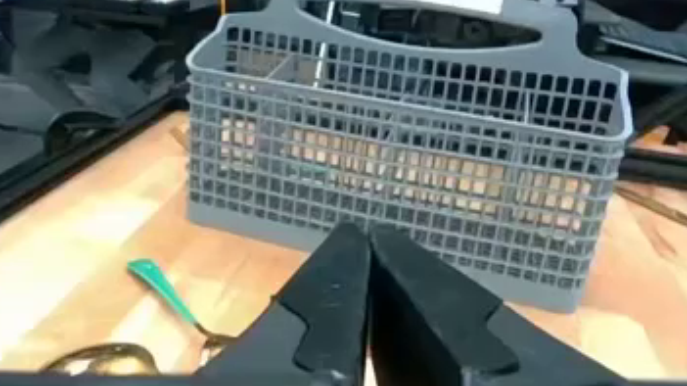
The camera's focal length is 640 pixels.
### Where along the depth axis is the spot at pixel (611, 283), counting from the camera? Round it. Write numbers in words.
Nineteen inches.

### Please tell me the depth of the spot at pixel (87, 200) as seen from the camera. Round it. Write numbers in words.
Twenty-one inches.

### Tell me which of the spot at pixel (100, 91) and the spot at pixel (226, 120) is more distant from the lens.
The spot at pixel (100, 91).

### Can you tell how far the spot at pixel (63, 2) is from the camera? Round it. Write numbers in words.
Eighty-four inches.

### The spot at pixel (100, 91) from the spot at pixel (586, 304), distance? Round it. Write numbers in words.
One hundred seventeen inches.

